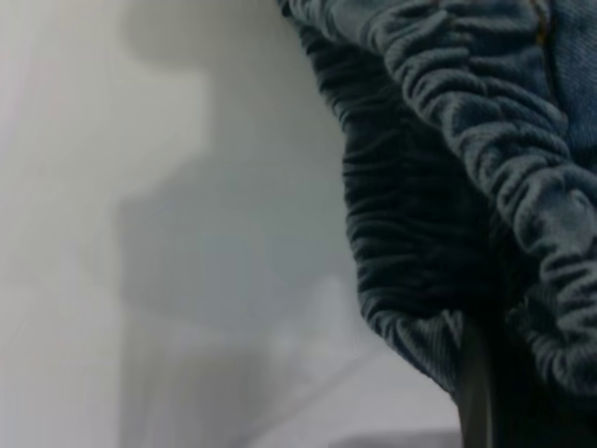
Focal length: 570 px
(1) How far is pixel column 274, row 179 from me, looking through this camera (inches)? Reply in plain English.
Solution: The range from the camera to pixel column 274, row 179 is 10.4 in.
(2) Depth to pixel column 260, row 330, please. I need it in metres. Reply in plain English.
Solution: Looking through the camera, pixel column 260, row 330 is about 0.286 m away.
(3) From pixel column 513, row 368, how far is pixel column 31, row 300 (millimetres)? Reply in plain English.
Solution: The straight-line distance between pixel column 513, row 368 and pixel column 31, row 300 is 231 mm.
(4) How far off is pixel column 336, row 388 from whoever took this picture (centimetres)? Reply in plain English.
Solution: The range from the camera to pixel column 336, row 388 is 30.2 cm.
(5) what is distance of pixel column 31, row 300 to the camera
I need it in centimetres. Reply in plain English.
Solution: Seen from the camera, pixel column 31, row 300 lies at a depth of 26.4 cm.
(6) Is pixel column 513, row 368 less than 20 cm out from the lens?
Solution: Yes
